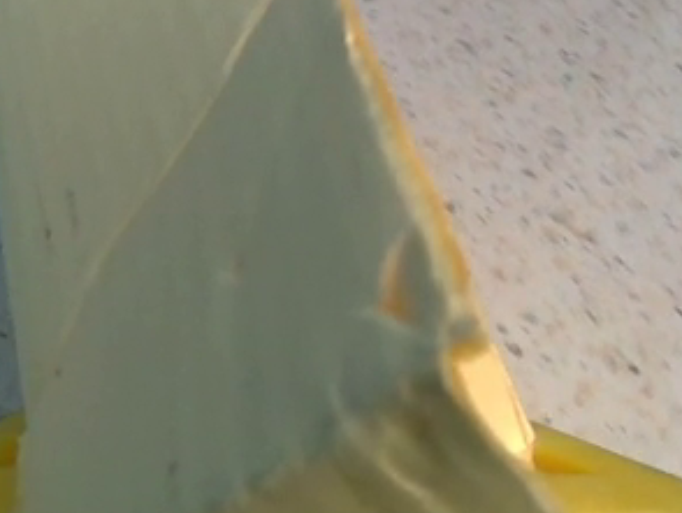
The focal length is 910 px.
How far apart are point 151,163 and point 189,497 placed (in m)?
0.02

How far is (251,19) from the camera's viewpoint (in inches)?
2.38

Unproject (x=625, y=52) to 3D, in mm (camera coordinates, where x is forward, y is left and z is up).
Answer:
(285, -89, 64)

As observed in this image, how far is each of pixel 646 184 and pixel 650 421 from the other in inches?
2.79

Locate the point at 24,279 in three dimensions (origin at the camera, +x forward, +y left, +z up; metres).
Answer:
(0.073, 0.026, -0.002)

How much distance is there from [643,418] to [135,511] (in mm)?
180

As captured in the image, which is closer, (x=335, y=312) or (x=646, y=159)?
(x=335, y=312)

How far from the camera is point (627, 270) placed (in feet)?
0.77

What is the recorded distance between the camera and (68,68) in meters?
0.08

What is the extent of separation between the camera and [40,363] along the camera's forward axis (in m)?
0.07

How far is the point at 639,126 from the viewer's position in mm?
266

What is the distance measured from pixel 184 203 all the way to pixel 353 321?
0.02 metres

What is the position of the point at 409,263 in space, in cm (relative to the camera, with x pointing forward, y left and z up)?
(4.5, -0.3, 0.0)

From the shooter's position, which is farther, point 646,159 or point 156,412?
point 646,159

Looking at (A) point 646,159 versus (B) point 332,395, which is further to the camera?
(A) point 646,159

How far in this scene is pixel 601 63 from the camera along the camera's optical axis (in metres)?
0.28

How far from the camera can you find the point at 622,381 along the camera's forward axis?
8.56 inches

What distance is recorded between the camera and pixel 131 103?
6.8 centimetres

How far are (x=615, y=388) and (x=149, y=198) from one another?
0.17 m

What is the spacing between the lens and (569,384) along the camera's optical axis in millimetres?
216
